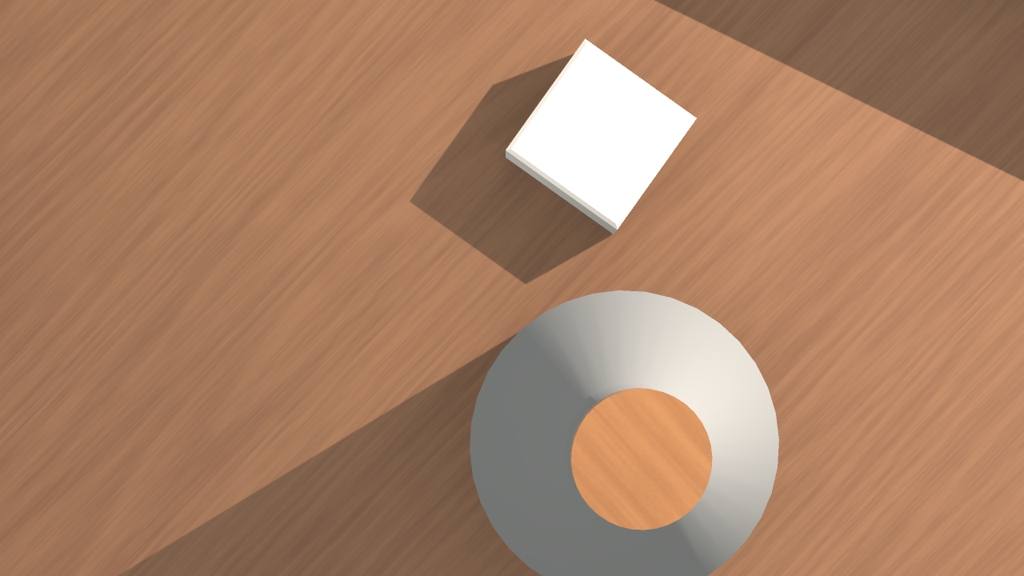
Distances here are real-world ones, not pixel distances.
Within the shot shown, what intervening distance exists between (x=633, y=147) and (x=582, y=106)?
0.019 meters

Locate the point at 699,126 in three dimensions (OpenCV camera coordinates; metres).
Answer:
(0.056, -0.049, 1.041)

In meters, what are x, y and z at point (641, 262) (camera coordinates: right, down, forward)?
(0.039, -0.008, 1.040)

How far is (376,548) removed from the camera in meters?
1.038

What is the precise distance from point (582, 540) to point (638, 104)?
21.3cm

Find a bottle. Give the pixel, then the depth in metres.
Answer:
(624, 440), 0.738 metres

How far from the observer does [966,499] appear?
1039mm

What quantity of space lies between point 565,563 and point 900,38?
0.879ft

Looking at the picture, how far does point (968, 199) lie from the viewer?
3.413 ft

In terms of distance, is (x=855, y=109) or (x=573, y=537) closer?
(x=573, y=537)

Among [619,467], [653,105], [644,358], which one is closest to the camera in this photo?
[619,467]

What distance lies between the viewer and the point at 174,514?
1.039 meters

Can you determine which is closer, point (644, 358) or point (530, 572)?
point (644, 358)

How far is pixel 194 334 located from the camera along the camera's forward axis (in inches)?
40.93

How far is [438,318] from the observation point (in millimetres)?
1040

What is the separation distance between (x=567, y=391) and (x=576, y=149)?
20.0cm

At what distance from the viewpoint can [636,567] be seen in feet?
2.728

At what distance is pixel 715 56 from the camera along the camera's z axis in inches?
40.99
